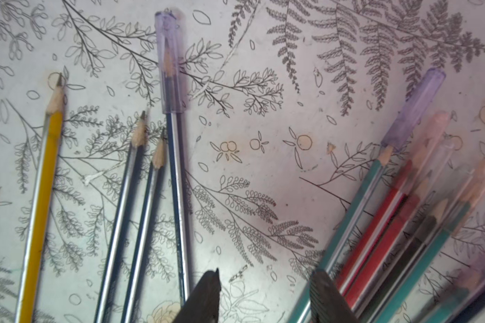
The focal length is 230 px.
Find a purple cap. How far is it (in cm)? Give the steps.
Location: (414, 108)
Edge pixels: (391, 145), (439, 69)
Apparent span = sqrt((439 - 391)^2 + (145 - 69)^2) = 90 px
Physical span: about 4.9 cm
Distance from the camera = focal length * physical span / apparent span = 230 * 4.9 / 90 = 12.5 cm
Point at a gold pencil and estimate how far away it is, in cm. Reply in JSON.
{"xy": [52, 124], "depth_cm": 12.0}
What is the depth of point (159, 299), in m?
0.132
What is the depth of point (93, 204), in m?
0.128
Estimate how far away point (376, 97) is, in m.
0.133
